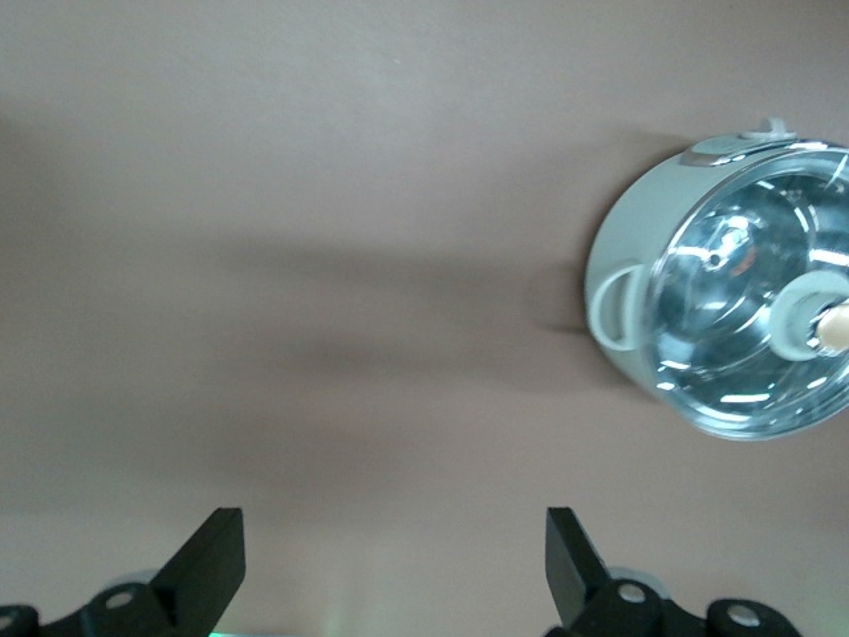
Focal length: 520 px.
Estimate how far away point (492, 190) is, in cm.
48.8
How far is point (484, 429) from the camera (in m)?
0.565
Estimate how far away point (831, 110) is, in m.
0.497
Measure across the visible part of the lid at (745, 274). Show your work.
True size ≈ 22.3 cm
Edge pixels: (745, 169), (745, 437)
Size in the image = 437 - 169 = 268 px
